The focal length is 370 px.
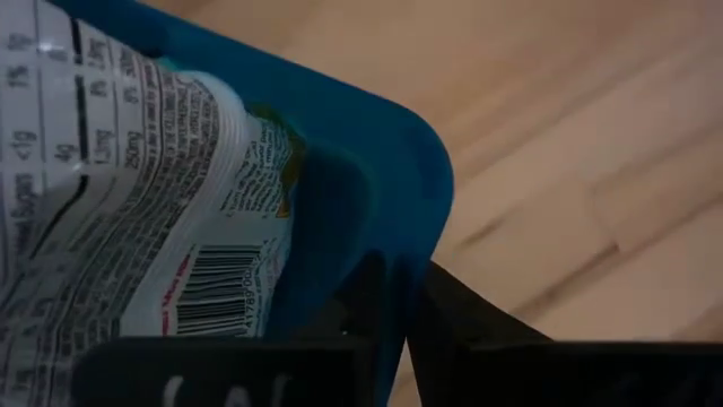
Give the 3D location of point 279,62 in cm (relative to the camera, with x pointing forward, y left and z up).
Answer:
(13.4, 3.1, 5.3)

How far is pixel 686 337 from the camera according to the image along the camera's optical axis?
0.545 ft

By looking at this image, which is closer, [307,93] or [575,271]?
[307,93]

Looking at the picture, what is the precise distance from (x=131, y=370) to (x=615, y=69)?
0.187 metres

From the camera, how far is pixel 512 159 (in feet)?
0.492

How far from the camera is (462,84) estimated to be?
145 millimetres

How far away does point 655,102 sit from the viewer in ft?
0.505

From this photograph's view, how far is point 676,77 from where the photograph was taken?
0.504ft

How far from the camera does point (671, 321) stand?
16.5 cm

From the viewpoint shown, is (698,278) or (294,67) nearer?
(294,67)

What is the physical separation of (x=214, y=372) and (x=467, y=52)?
0.474 ft

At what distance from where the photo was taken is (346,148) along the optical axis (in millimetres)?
138

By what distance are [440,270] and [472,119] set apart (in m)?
0.080

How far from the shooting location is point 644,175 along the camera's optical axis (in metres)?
0.157

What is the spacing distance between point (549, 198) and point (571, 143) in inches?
0.97

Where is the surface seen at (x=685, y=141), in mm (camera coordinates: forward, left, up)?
(157, -139, 29)

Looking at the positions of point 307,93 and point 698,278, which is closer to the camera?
point 307,93

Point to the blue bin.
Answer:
(384, 192)
